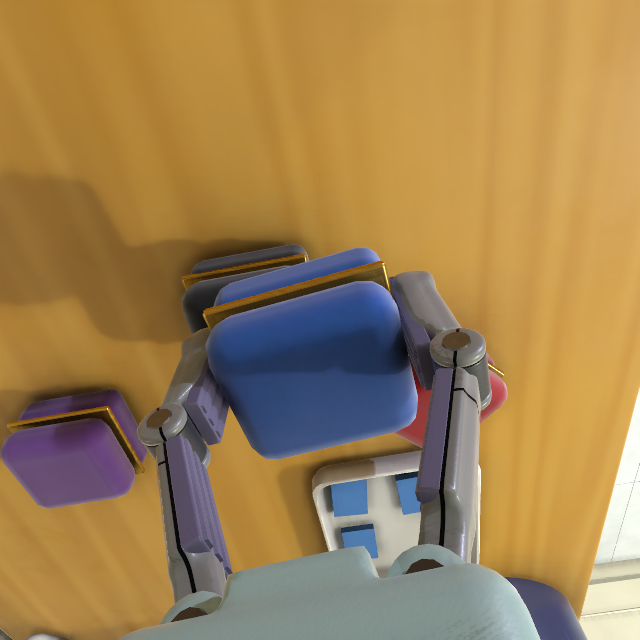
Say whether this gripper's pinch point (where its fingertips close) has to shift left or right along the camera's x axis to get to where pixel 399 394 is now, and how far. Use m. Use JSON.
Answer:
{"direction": "right", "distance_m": 0.024}

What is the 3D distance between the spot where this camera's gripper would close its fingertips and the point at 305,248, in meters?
0.082

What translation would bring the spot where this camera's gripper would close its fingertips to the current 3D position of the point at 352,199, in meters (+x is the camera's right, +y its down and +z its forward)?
(0.017, -0.058, 0.061)

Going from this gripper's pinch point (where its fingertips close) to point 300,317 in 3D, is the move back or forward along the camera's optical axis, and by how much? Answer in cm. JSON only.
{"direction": "back", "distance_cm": 1.9}

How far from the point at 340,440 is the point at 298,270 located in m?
0.050

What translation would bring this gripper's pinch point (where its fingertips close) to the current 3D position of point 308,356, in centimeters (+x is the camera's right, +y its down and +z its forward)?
(0.0, 0.2, -1.8)

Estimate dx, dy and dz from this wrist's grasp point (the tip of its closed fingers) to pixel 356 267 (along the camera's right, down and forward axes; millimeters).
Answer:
(13, -21, -8)

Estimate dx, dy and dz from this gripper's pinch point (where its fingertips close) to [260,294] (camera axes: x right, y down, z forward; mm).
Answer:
(-14, -14, -6)

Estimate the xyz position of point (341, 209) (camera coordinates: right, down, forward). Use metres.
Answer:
(0.009, -0.047, 0.192)

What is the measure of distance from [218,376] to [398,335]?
4.7 centimetres

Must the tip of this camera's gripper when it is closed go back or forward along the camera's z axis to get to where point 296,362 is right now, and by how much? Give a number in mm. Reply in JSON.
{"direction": "back", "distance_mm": 17}

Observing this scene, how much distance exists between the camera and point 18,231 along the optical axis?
19.1 centimetres

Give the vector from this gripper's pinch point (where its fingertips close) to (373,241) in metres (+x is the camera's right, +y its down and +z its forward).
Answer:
(0.027, -0.042, 0.071)

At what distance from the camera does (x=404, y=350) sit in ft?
0.384

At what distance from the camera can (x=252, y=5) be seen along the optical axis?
154 mm

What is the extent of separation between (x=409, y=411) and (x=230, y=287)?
0.063 meters

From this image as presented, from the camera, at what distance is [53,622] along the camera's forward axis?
0.357 metres

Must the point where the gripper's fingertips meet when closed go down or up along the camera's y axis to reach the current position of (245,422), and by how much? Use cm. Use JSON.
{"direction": "down", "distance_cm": 2.1}

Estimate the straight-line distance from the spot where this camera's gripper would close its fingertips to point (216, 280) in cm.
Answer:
6.4

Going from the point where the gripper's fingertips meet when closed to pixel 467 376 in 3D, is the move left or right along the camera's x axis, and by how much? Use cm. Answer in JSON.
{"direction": "right", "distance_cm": 3.3}
